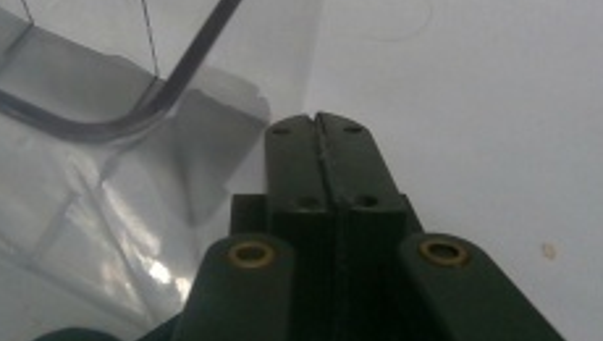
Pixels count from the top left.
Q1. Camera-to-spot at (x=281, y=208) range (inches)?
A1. 3.1

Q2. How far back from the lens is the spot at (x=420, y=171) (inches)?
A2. 5.9

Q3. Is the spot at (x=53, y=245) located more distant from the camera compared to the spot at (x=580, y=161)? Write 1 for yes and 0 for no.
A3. 0

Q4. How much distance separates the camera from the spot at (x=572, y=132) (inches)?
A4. 6.3

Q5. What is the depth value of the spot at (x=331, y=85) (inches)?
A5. 6.3

